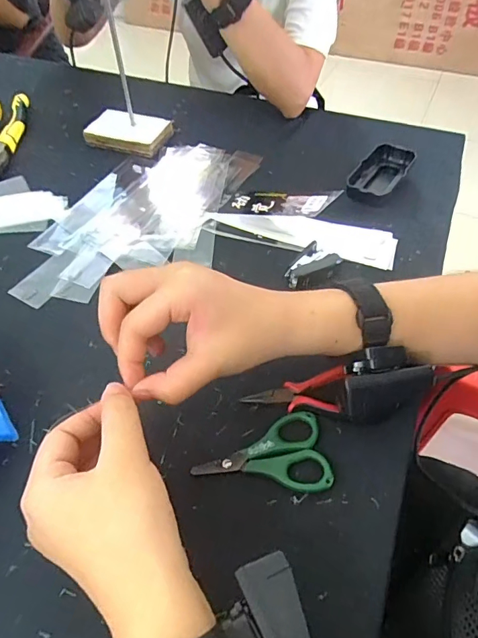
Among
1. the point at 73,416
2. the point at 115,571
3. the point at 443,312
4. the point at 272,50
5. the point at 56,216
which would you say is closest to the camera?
the point at 115,571

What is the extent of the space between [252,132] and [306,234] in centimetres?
27.6

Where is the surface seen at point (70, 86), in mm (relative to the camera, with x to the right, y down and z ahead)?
(-264, -367, 735)

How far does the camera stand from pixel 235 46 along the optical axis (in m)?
0.570

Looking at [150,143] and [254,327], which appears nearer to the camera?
[254,327]

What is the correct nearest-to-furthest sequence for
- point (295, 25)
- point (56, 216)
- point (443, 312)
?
point (443, 312) → point (56, 216) → point (295, 25)

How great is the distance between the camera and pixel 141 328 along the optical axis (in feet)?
0.924

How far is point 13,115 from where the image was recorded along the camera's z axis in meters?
0.651

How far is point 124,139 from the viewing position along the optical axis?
0.602 metres

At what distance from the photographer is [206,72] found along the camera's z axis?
2.740ft

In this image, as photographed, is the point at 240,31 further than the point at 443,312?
Yes

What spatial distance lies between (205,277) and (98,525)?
0.152m

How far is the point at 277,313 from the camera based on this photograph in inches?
11.40

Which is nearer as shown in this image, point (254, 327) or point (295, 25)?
point (254, 327)

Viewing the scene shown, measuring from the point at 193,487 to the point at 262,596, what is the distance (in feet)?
0.334

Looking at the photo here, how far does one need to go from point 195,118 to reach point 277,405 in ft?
1.660

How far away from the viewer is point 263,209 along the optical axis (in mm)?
475

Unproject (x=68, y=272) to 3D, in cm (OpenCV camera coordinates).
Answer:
(-16.8, -4.5, 45.6)

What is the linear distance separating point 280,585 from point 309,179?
0.583m

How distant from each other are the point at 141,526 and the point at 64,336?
239 millimetres

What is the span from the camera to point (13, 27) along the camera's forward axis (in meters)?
1.184

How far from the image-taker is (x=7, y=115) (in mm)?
666

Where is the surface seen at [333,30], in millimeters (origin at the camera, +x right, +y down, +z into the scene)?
(142, -424, 665)
